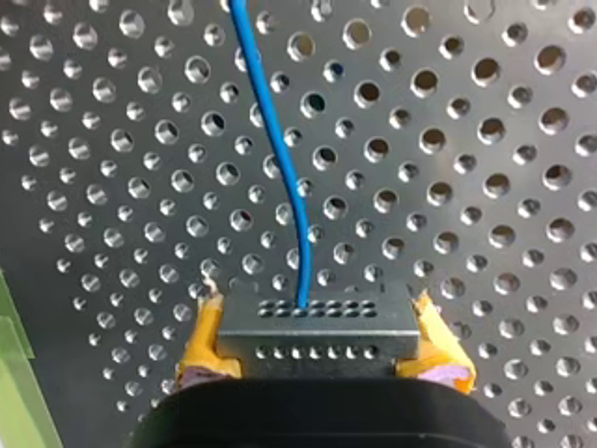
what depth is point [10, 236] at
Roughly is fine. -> Depth: 26 centimeters.
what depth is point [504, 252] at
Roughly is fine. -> Depth: 21 centimeters.
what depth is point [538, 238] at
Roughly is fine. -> Depth: 21 centimeters.
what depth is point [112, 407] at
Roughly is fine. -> Depth: 29 centimeters.
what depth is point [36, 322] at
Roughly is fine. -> Depth: 28 centimeters.
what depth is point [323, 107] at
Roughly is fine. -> Depth: 21 centimeters.
